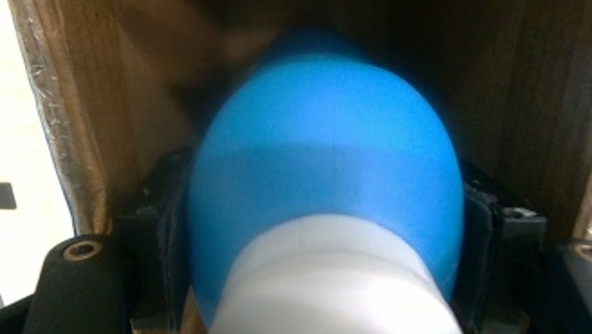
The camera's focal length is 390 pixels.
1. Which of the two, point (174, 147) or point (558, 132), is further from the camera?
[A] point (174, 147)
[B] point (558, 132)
A
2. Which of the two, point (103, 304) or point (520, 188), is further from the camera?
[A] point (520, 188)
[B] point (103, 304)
A
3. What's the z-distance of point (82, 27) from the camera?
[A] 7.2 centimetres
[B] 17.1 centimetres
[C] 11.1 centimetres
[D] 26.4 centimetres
A
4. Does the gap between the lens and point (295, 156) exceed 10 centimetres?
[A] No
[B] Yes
A
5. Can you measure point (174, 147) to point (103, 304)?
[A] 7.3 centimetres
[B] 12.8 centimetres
A
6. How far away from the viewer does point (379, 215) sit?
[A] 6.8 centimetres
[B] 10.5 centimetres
A
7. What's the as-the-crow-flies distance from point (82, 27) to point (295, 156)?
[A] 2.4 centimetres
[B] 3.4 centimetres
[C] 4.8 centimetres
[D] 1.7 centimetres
C
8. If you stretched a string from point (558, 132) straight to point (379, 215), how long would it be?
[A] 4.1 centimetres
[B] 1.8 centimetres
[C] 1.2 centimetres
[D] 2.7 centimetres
A
